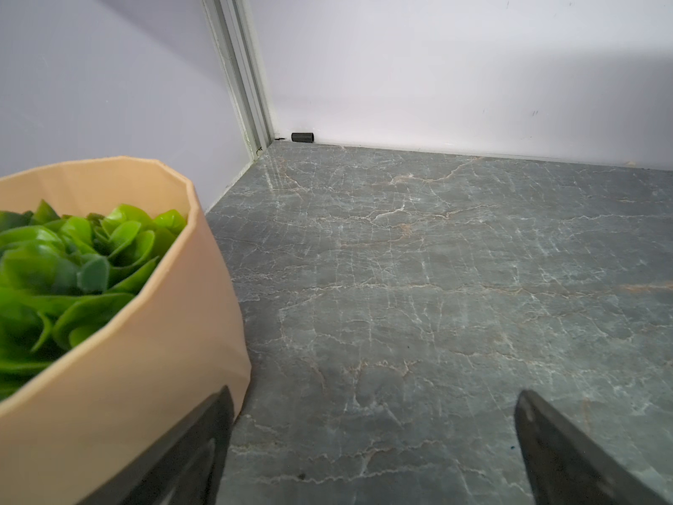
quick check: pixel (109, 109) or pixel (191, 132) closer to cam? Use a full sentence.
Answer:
Of pixel (109, 109) and pixel (191, 132), the camera is closer to pixel (109, 109).
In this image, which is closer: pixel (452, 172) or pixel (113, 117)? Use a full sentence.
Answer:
Pixel (452, 172) and pixel (113, 117) differ in depth, and the closer of them is pixel (113, 117).
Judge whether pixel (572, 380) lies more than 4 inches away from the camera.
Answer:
Yes
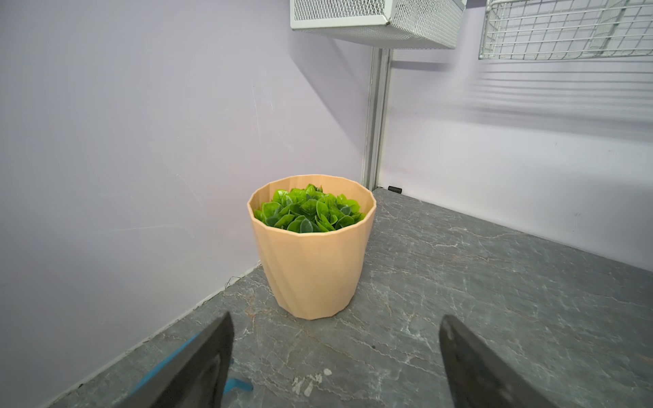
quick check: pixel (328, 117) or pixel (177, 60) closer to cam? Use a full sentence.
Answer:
Of pixel (328, 117) and pixel (177, 60), the camera is closer to pixel (177, 60).
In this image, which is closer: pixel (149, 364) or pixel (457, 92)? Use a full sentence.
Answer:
Pixel (149, 364) and pixel (457, 92) differ in depth, and the closer of them is pixel (149, 364).
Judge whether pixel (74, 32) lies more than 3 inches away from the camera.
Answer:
Yes
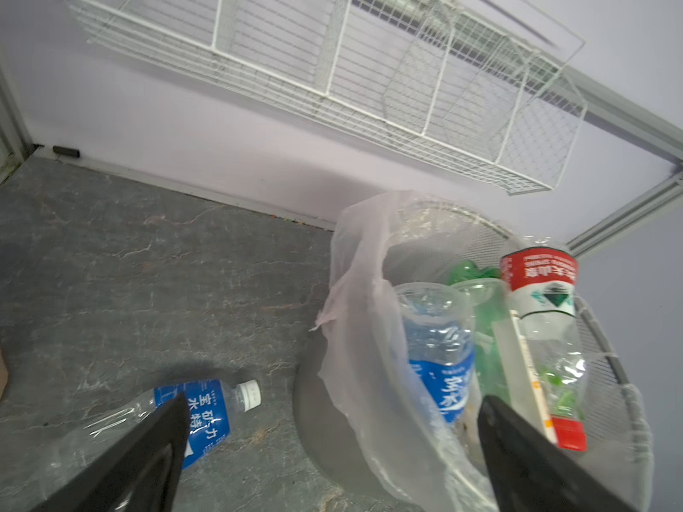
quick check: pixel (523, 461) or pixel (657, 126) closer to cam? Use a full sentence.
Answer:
Of pixel (523, 461) and pixel (657, 126), the camera is closer to pixel (523, 461).
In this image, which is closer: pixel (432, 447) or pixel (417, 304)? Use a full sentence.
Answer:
Pixel (432, 447) and pixel (417, 304) differ in depth, and the closer of them is pixel (432, 447).
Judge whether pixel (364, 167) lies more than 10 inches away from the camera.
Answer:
Yes
